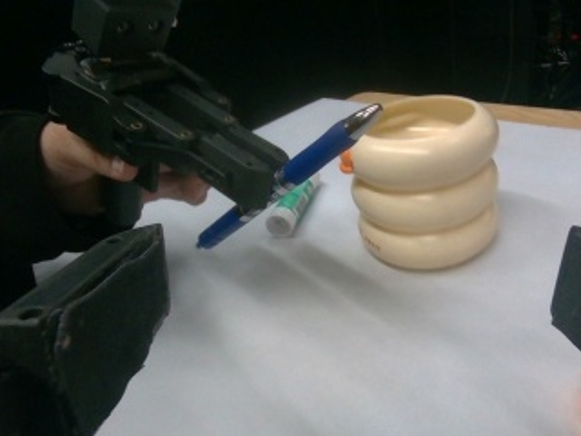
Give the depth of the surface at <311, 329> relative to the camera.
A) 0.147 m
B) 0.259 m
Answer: B
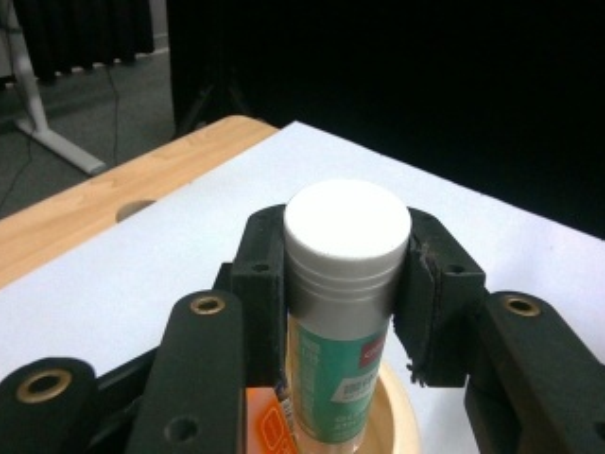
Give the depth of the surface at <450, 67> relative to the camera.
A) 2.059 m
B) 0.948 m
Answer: B
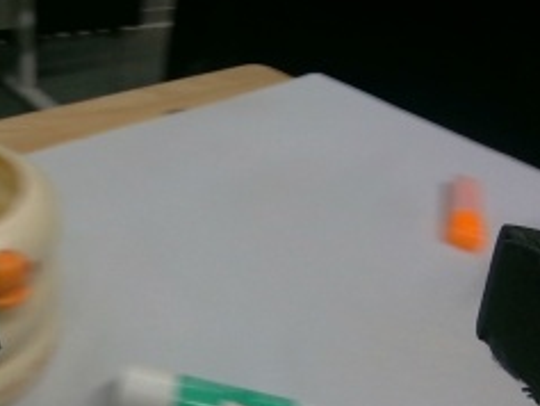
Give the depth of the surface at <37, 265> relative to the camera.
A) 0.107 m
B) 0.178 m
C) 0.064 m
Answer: B
